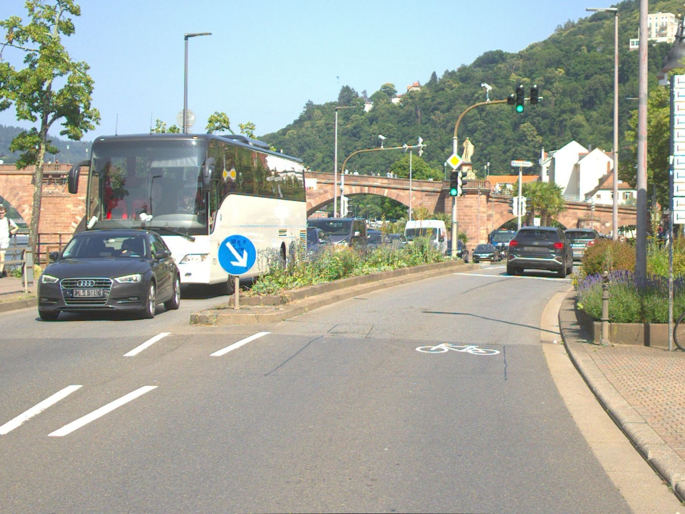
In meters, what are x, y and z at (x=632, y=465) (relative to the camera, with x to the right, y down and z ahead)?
(1.86, 1.33, 9.39)

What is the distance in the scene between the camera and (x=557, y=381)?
1415 cm

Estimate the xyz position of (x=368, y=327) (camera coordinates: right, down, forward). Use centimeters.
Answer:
(37, 97, 2044)

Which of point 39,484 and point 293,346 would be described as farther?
point 293,346

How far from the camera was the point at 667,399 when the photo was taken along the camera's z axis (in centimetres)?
1234

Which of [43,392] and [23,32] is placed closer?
[43,392]

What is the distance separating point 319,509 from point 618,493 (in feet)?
5.91

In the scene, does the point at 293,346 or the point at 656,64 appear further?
the point at 656,64

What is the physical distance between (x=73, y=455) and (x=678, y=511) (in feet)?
12.9

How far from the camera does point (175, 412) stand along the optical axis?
460 inches

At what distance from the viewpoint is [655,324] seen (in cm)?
1808

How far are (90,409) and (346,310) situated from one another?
12.1 metres

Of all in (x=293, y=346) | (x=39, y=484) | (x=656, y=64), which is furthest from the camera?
(x=656, y=64)

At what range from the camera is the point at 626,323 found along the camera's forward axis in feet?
59.6

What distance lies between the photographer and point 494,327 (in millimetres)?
21370

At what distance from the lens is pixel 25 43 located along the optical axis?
36266 millimetres

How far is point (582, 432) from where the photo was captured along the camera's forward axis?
10.7 meters

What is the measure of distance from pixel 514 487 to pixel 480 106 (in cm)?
4062

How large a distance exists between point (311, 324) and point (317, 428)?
31.6 ft

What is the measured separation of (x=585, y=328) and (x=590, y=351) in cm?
406

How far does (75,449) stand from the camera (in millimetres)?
9783

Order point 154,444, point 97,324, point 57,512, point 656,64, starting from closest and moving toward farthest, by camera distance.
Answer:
point 57,512 < point 154,444 < point 656,64 < point 97,324

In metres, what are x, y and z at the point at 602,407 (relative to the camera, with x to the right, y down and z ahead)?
(2.19, 1.26, 12.34)
